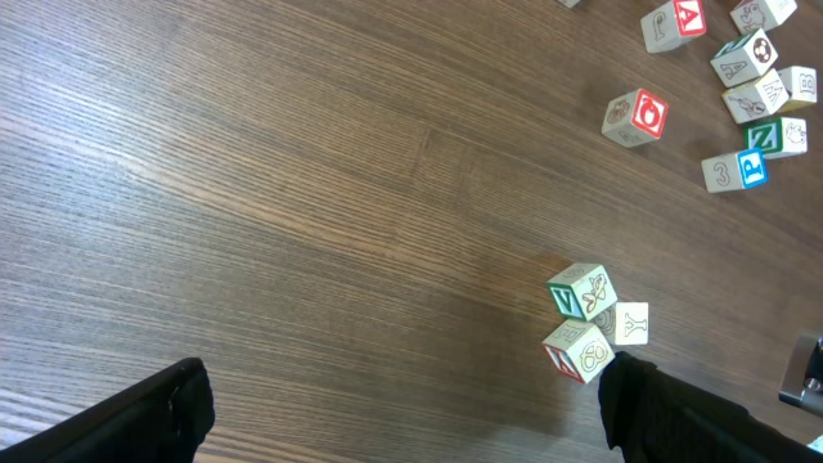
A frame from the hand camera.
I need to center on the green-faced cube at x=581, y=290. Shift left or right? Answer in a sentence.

With the gripper as reference, the green-faced cube at x=581, y=290 sits to the right.

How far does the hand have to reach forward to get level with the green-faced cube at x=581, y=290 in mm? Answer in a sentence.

The forward distance from the fingertips along the tool axis to the green-faced cube at x=581, y=290 is 167 millimetres.

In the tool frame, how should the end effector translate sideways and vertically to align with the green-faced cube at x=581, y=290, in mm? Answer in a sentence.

Aligning the claw with the green-faced cube at x=581, y=290 in the gripper's frame takes 116 millimetres to the right and 87 millimetres down.

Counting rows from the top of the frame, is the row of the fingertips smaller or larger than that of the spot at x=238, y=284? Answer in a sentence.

The row number is larger for the fingertips.

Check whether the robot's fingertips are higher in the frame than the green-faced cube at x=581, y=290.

No.

